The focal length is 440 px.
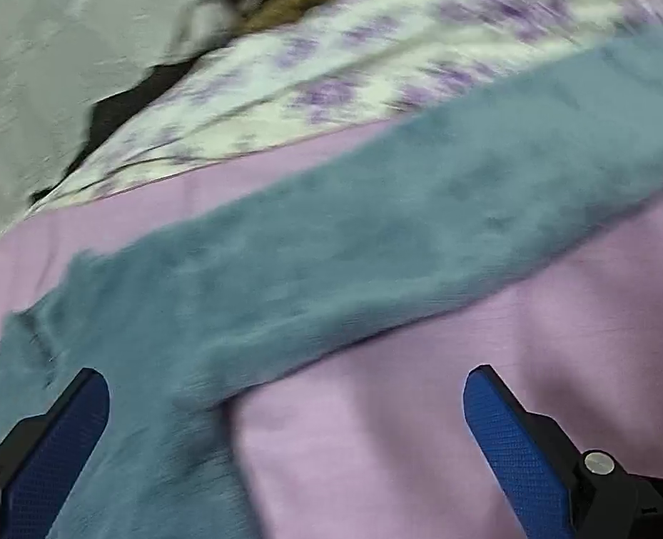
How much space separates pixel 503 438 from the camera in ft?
0.312

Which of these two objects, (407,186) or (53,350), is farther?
(53,350)

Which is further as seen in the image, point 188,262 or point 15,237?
point 15,237

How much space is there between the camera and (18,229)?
54.1 centimetres

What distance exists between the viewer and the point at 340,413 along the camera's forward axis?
0.592ft

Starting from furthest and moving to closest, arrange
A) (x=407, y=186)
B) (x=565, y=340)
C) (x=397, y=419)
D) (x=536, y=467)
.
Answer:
1. (x=407, y=186)
2. (x=397, y=419)
3. (x=565, y=340)
4. (x=536, y=467)

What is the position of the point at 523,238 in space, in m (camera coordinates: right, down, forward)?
(0.079, -0.012, 0.167)

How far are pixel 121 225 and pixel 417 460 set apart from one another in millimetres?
335

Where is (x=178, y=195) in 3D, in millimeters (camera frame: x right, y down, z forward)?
(-125, -61, 341)

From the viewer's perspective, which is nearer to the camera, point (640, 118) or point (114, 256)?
point (640, 118)

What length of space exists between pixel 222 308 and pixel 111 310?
0.124 meters

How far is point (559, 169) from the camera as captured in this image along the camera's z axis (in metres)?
0.171

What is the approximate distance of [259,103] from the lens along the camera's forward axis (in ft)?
1.067

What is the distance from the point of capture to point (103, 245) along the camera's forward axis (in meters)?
0.376

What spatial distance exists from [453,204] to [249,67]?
0.255 metres

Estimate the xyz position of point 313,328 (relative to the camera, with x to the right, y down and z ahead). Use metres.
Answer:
(-0.008, 0.026, 0.195)

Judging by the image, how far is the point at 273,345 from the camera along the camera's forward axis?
199 millimetres

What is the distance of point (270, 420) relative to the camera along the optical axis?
0.196 m

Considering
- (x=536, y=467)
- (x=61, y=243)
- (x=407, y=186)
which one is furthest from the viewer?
(x=61, y=243)

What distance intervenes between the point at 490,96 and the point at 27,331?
1.382 feet

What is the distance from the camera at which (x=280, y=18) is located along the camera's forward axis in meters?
0.439

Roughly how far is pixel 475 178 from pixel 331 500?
15.4 cm

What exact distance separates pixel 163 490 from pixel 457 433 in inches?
5.48
